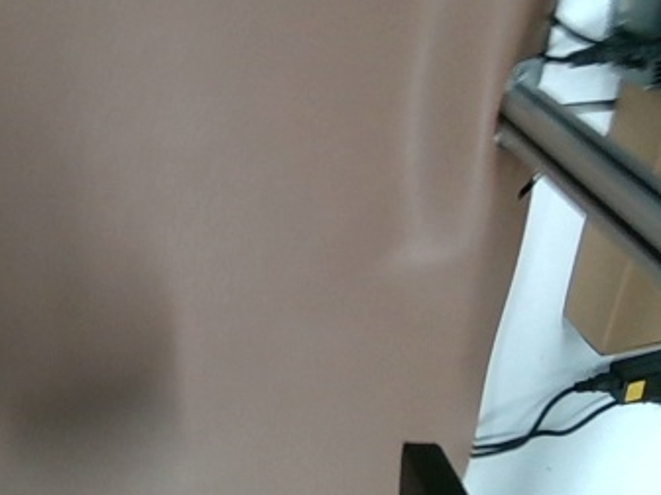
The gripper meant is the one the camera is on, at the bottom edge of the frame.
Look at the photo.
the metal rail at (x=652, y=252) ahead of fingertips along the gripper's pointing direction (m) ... 0.331
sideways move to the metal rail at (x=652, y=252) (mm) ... 289 to the right
